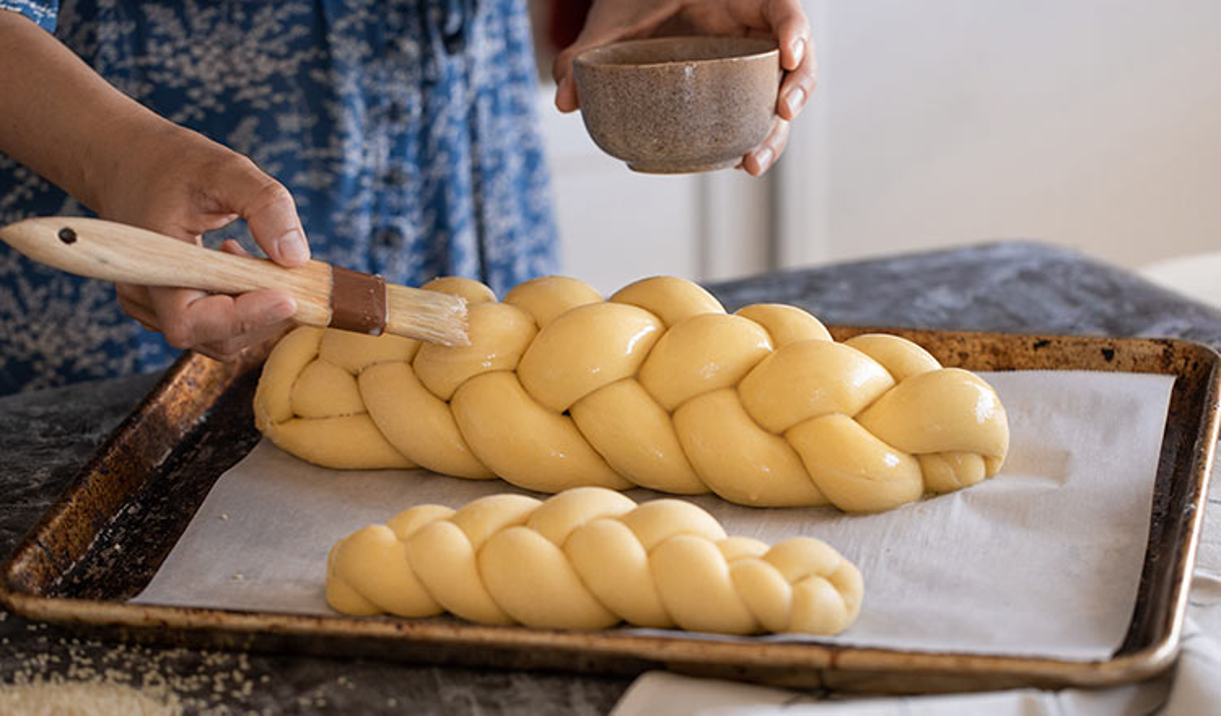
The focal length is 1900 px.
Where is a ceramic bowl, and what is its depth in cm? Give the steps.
Position in the image: (679, 100)
Edges: (582, 104), (775, 95)
Size in the image = √((775 - 582)² + (104 - 95)²) = 193 px
Physical size ≈ 8.7 cm
Depth = focal length × physical size / size in the image = 1900 × 8.7 / 193 = 85.6 cm
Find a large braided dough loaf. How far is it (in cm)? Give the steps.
Position in the image: (638, 401)
Edges: (261, 381), (1003, 420)
Size in the image = √((1003 - 261)² + (420 - 381)²) = 743 px
Physical size ≈ 32.8 cm
Depth = focal length × physical size / size in the image = 1900 × 32.8 / 743 = 83.9 cm
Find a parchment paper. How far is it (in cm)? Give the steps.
Position in the image: (907, 558)
Edges: (166, 558), (1143, 526)
Size in the image = √((1143 - 166)² + (558 - 526)²) = 978 px
Physical size ≈ 41.0 cm
Depth = focal length × physical size / size in the image = 1900 × 41.0 / 978 = 79.7 cm
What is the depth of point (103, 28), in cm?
106.2
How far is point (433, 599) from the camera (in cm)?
74.7
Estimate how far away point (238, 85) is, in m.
1.09
